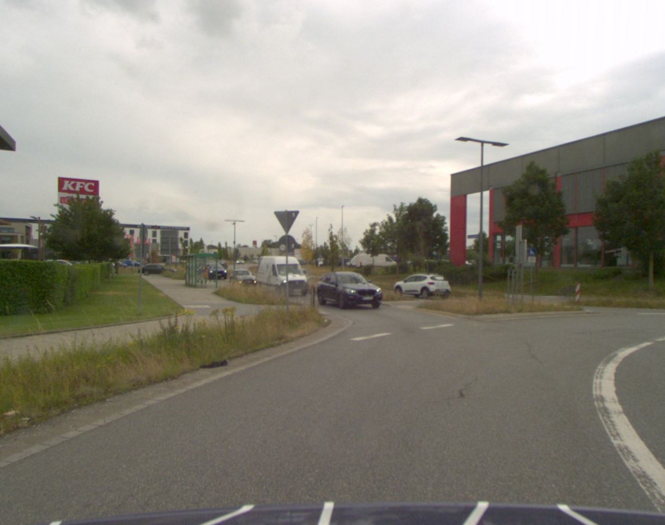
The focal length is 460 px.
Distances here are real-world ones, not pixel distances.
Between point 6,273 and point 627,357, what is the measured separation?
16.0m

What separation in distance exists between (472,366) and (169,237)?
62798 mm

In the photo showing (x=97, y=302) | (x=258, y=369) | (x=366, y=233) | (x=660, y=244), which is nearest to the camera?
(x=258, y=369)

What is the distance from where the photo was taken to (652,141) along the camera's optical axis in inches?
1288

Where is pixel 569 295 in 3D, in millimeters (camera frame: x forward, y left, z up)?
(28696, -14906, -2097)

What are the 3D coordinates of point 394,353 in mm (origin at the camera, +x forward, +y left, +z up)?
(8943, -1214, -1803)

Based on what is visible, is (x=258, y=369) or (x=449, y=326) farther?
(x=449, y=326)

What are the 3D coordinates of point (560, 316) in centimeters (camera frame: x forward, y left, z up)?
(1685, -840, -201)

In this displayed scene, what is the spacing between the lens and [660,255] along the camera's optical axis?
29.5 metres

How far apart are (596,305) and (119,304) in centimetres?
2259

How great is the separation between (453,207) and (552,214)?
69.4 ft

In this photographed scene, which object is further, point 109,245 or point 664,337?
point 109,245

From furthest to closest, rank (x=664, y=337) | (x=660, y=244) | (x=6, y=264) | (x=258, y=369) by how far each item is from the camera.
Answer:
(x=660, y=244)
(x=6, y=264)
(x=664, y=337)
(x=258, y=369)

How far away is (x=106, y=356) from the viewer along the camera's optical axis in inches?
312

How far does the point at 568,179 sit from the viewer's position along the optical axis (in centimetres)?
3895

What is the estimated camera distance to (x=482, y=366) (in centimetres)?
768

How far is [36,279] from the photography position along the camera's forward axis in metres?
14.2

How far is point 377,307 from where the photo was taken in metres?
21.4

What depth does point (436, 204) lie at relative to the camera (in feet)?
148

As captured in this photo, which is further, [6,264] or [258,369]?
[6,264]

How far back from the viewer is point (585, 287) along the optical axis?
2937cm

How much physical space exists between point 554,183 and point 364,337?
27.7 meters

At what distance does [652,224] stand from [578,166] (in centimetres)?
1349
